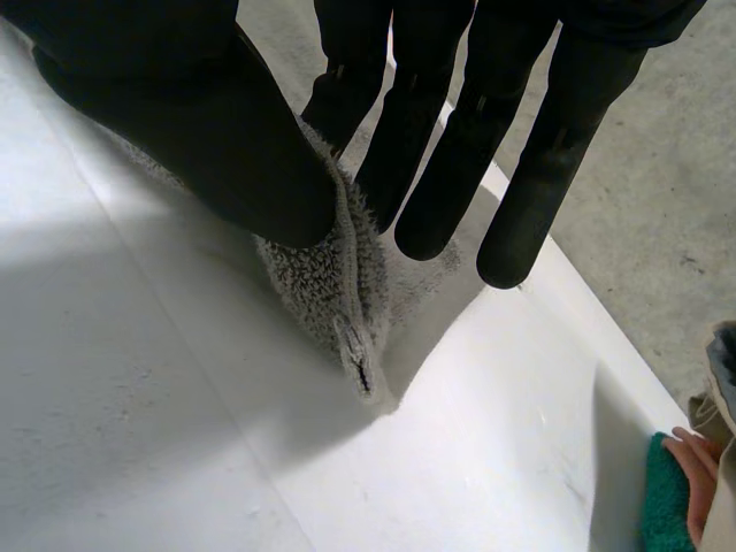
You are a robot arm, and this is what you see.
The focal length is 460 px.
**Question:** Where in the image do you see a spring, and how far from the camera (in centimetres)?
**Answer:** Can't see any spring.

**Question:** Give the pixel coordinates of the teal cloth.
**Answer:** x=661, y=513

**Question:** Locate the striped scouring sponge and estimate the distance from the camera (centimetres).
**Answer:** Not in the image.

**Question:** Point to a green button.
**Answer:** No green button visible.

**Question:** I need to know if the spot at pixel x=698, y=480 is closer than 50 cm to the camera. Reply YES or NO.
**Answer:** YES.

